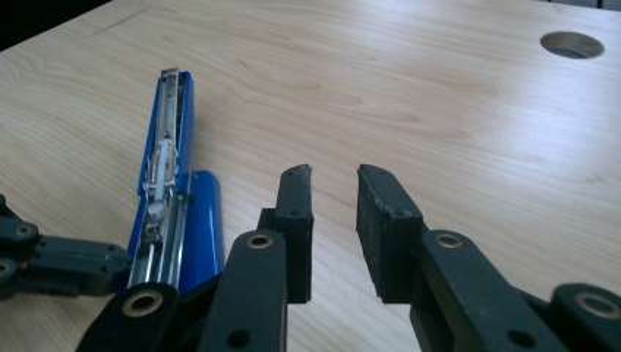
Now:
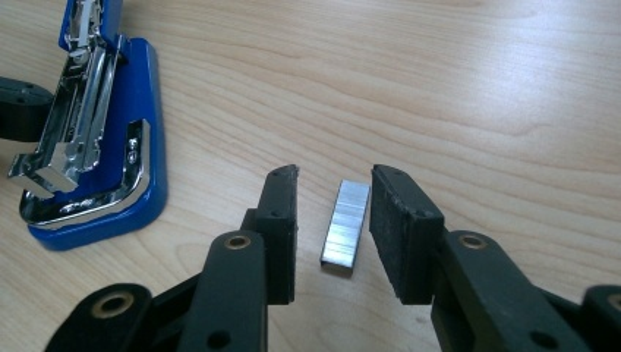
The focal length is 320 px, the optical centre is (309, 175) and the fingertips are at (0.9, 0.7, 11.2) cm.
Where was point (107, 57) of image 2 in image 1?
[178, 201]
